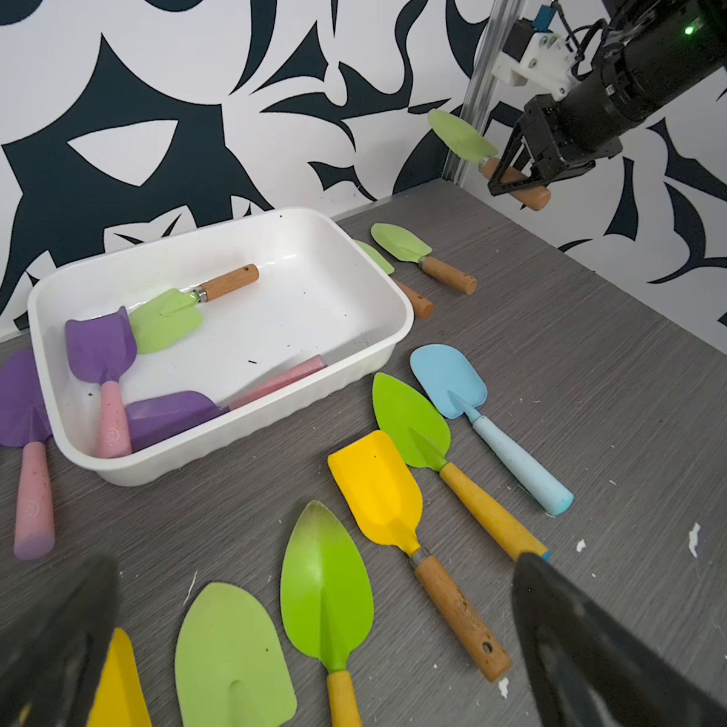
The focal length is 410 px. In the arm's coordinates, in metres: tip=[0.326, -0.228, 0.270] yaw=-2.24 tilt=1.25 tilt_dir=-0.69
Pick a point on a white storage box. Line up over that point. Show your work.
White storage box: pixel (404, 315)
Spot straight below the gripper: (283, 706)
Error right in the image ≈ 0.117 m
Error up in the image ≈ 0.292 m
Image right, in the arm's axes = (cos(yaw), sin(yaw)) = (cos(-2.24), sin(-2.24)) = (-0.620, -0.784)
Image up, in the arm's axes = (-sin(yaw), cos(yaw)) = (0.784, -0.620)
Move = error right * image right + error up * image up = 0.117 * (-0.620, -0.784) + 0.292 * (0.784, -0.620) = (0.156, -0.273) m
Goal = tip + move = (0.326, -0.228) + (0.156, -0.273) = (0.482, -0.501) m
Length of the move = sqrt(0.156^2 + (-0.273)^2) = 0.314 m
Lined up already (within 0.02 m)? 0.314 >= 0.02, so no
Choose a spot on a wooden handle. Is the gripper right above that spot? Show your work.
Wooden handle: pixel (231, 283)
Spot straight below the gripper: (283, 706)
Error right in the image ≈ -0.079 m
Error up in the image ≈ 0.385 m
Image right, in the arm's axes = (cos(yaw), sin(yaw)) = (cos(-2.24), sin(-2.24)) = (-0.620, -0.784)
Image up, in the arm's axes = (-sin(yaw), cos(yaw)) = (0.784, -0.620)
Move = error right * image right + error up * image up = -0.079 * (-0.620, -0.784) + 0.385 * (0.784, -0.620) = (0.351, -0.177) m
Goal = tip + move = (0.326, -0.228) + (0.351, -0.177) = (0.677, -0.405) m
Length of the move = sqrt(0.351^2 + (-0.177)^2) = 0.393 m
Lined up (within 0.02 m)? 0.393 >= 0.02, so no
